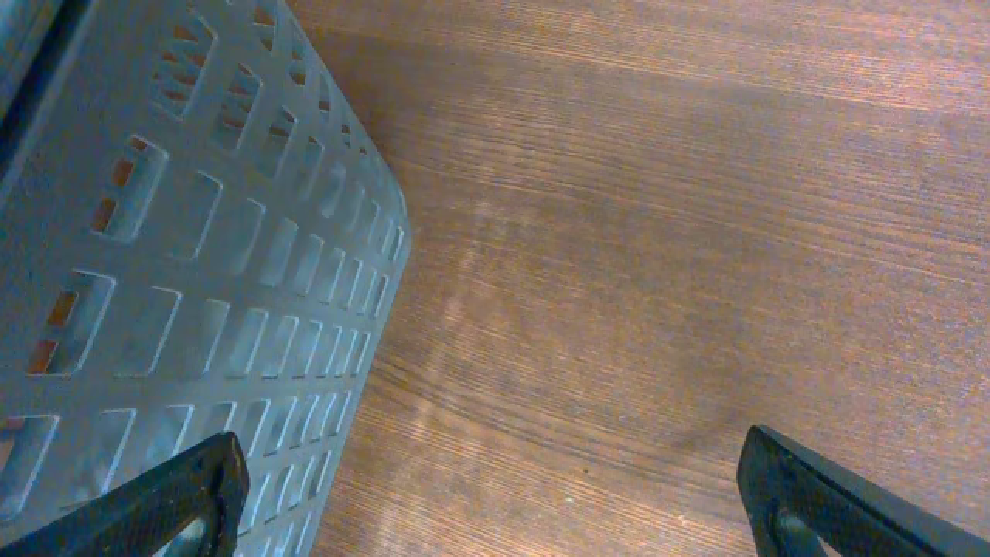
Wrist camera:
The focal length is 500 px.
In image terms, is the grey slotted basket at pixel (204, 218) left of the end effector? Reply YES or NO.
YES.
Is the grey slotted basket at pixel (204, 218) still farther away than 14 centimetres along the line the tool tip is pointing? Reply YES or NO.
NO.
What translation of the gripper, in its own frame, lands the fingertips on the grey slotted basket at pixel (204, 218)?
9.1 centimetres left, then 2.1 centimetres up, then 7.8 centimetres forward.
